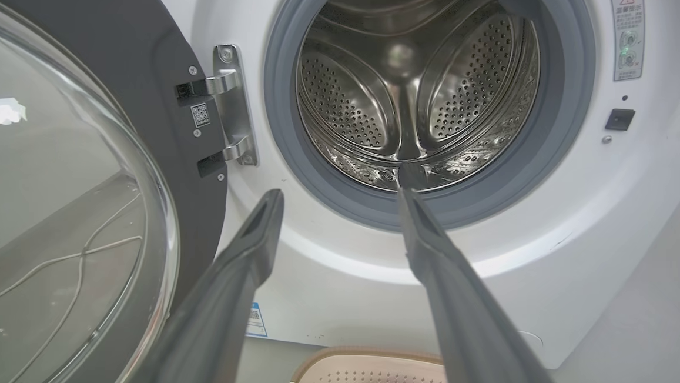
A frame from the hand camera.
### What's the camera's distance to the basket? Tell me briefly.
Maybe 45.0 cm.

